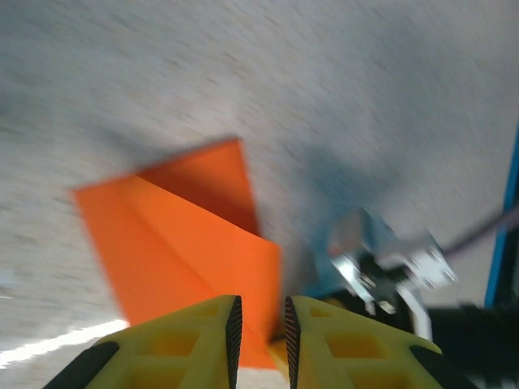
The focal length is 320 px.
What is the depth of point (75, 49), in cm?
13.2
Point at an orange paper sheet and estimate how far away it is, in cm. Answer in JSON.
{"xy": [172, 226], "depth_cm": 17.1}
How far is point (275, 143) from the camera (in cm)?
20.5
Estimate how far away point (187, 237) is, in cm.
17.8
